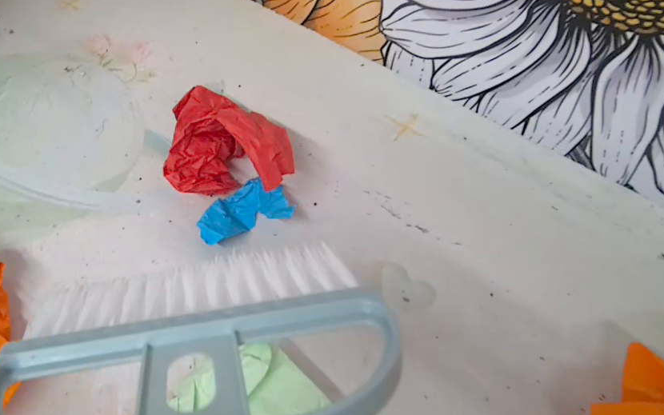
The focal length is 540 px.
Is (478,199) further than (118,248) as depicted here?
Yes

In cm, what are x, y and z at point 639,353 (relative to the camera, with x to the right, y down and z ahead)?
(14.7, 6.8, 32.5)

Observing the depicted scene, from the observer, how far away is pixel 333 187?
1.277 ft

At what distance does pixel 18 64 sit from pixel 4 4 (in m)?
0.093

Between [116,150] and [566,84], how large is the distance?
32.5 centimetres

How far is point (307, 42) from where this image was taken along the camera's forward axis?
18.97 inches

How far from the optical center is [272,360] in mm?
286

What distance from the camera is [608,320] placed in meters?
0.367

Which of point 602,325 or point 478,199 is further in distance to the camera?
point 478,199

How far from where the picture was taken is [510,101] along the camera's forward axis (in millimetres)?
462

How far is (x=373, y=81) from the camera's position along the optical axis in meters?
0.465

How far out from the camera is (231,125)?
32.4 centimetres

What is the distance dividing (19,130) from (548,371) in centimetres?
37.6

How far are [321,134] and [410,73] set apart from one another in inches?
4.67

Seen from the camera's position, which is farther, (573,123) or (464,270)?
(573,123)

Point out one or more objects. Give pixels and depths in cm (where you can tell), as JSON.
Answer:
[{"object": "hand brush", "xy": [189, 332], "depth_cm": 12.0}, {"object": "blue scrap", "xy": [242, 212], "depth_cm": 35.7}, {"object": "red scrap", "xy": [221, 149], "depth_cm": 35.8}, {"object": "clear plastic dish", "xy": [22, 140]}]

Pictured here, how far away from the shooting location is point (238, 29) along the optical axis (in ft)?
1.578

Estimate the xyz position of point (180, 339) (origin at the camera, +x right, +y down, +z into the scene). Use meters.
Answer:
(-0.035, 0.028, 0.118)
